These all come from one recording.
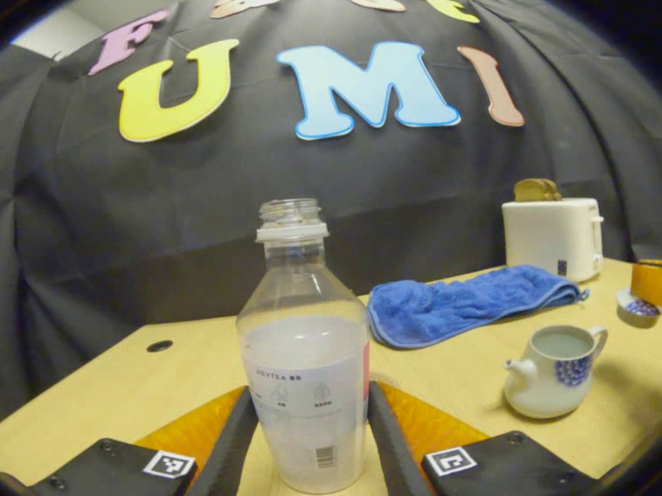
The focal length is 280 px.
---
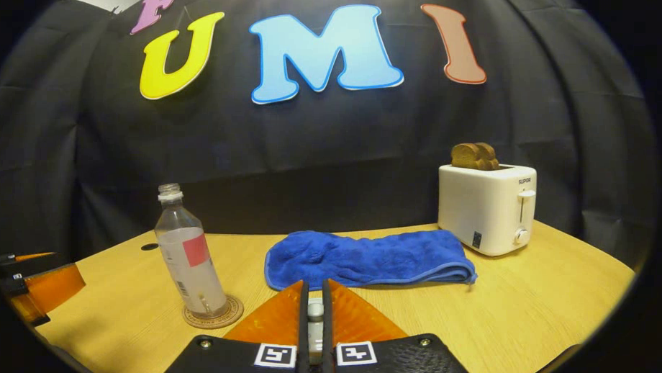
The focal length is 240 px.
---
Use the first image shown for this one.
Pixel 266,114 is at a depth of 55.2cm.
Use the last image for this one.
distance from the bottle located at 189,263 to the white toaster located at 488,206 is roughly 42.2cm
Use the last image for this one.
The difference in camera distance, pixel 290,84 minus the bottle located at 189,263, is 31.1cm.
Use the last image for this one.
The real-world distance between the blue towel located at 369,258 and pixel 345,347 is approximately 30.0cm.
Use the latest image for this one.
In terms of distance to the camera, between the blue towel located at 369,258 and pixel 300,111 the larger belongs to pixel 300,111.
